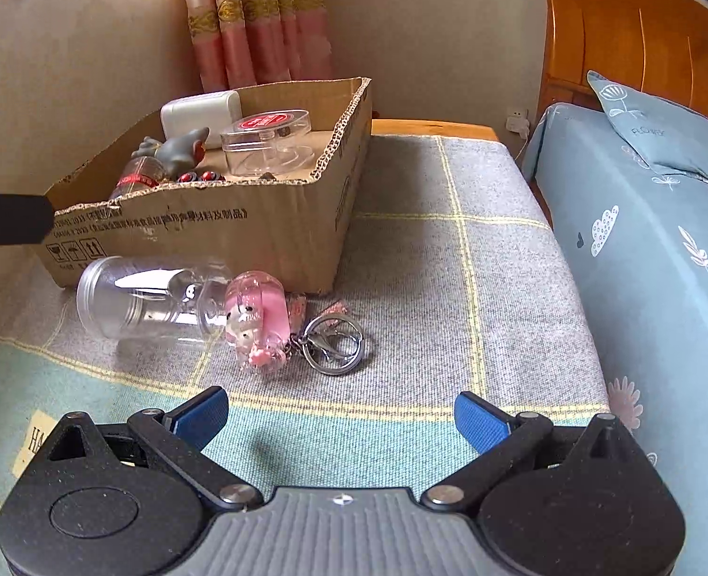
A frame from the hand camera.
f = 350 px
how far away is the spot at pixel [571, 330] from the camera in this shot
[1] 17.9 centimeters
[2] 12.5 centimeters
[1] 17.9 centimeters
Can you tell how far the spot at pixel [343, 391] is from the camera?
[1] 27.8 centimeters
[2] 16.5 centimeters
[2] 16.5 centimeters
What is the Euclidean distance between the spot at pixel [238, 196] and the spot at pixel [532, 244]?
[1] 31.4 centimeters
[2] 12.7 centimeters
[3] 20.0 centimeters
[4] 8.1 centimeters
[3] 20.0 centimeters
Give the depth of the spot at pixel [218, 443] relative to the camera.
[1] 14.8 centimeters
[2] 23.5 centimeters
[1] 14.8 centimeters
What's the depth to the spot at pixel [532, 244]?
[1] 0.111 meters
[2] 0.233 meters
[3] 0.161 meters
[2] 0.233 meters
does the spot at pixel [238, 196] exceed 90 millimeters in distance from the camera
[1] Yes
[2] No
[1] Yes
